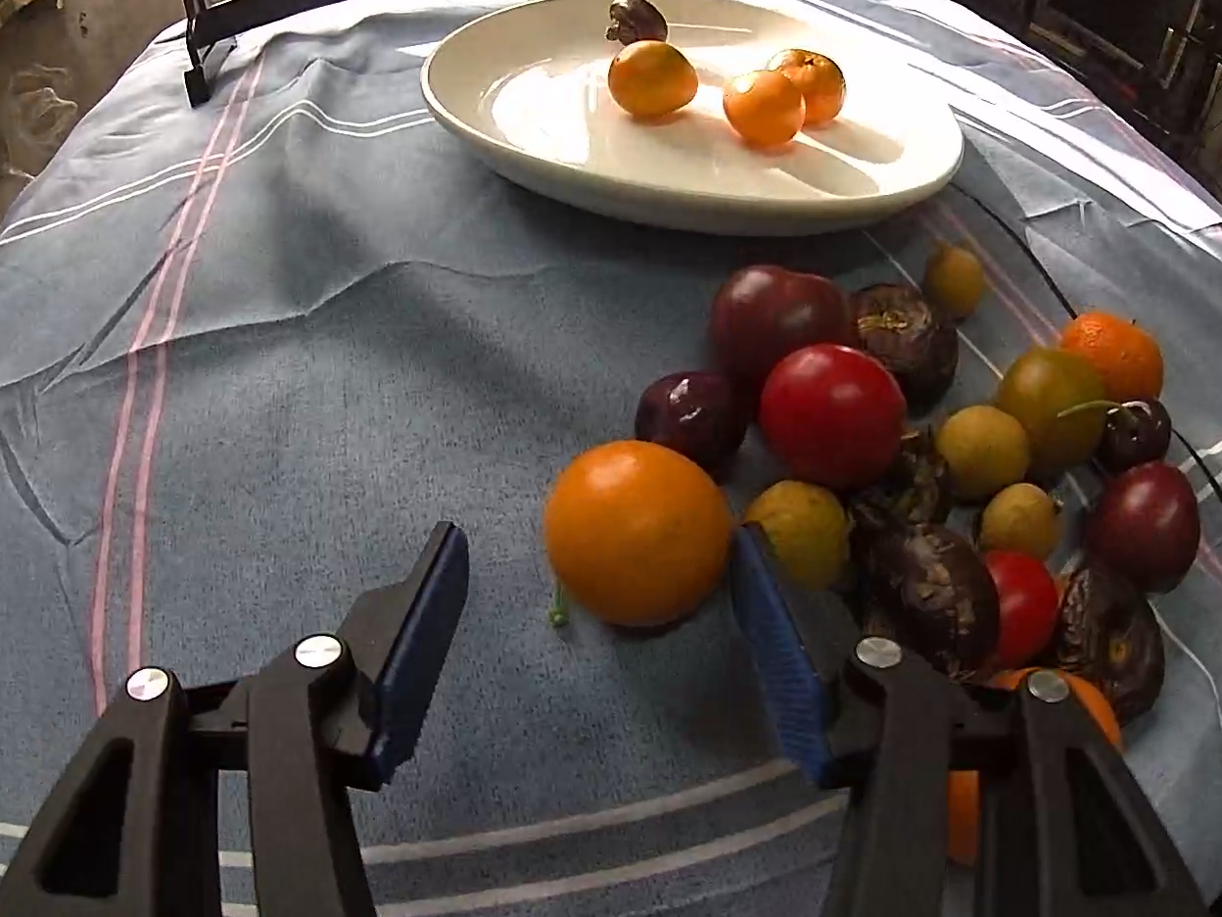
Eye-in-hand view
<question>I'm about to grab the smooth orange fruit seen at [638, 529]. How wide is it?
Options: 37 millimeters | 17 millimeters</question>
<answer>37 millimeters</answer>
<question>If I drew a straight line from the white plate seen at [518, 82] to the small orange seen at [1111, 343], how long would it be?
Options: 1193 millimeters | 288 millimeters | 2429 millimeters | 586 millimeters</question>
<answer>288 millimeters</answer>
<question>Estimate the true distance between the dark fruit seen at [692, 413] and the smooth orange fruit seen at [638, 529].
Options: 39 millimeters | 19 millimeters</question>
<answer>39 millimeters</answer>
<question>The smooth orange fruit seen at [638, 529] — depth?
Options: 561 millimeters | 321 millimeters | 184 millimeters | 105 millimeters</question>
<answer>105 millimeters</answer>
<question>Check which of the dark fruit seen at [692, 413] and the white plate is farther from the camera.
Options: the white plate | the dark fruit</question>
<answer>the white plate</answer>
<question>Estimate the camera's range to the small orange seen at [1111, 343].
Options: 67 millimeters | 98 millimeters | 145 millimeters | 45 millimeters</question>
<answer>145 millimeters</answer>
